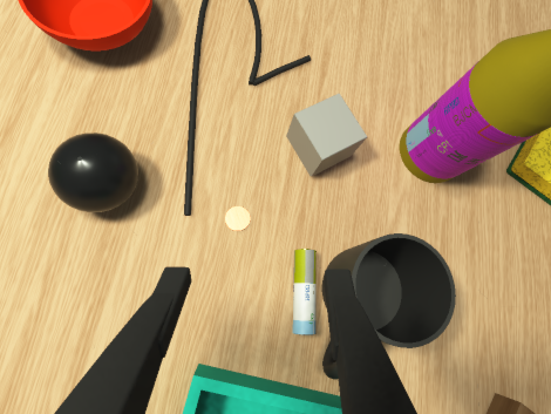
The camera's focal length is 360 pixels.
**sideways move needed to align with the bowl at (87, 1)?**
Approximately 18.1 centimetres left.

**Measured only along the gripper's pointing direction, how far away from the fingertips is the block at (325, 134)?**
About 18.7 centimetres.

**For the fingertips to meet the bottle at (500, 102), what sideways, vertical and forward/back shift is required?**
Shift 14.3 centimetres right, 2.5 centimetres up and 13.3 centimetres forward.

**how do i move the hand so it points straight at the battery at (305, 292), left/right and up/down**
Approximately 2.3 centimetres right and 12.1 centimetres down.

